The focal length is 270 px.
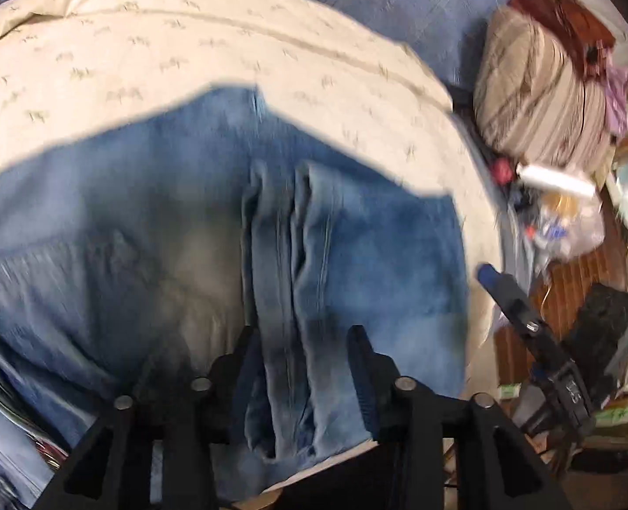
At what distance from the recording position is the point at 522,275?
1.399ft

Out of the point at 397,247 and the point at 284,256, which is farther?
the point at 397,247

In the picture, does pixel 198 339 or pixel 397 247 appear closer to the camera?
pixel 198 339

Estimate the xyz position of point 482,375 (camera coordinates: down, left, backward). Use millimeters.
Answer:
(652, -931, -1158)

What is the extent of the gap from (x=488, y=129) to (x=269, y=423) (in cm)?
62.7

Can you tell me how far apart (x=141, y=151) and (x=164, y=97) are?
0.054m

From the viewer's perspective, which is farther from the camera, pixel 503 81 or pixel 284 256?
pixel 503 81

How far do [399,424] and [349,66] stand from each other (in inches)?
13.32

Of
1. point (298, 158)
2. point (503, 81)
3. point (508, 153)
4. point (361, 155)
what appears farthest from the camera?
point (508, 153)

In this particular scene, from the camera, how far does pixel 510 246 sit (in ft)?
1.321

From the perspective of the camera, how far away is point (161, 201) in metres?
0.120

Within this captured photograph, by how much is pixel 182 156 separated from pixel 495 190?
52.0cm

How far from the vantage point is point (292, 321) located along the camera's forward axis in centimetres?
13.2

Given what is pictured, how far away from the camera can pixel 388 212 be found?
179 mm

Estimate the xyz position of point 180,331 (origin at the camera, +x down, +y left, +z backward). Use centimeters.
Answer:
(3.6, 6.3, -11.2)

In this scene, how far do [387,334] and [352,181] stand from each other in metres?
0.102

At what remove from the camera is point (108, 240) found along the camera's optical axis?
0.332ft

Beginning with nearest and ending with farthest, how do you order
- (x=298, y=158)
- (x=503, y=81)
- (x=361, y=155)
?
(x=298, y=158)
(x=361, y=155)
(x=503, y=81)

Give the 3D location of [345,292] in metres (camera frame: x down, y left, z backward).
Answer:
(0.021, -0.018, -0.153)

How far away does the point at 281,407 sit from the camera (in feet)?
0.384

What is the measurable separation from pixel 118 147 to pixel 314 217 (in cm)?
11.9

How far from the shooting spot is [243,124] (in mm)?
148

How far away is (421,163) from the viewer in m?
0.263
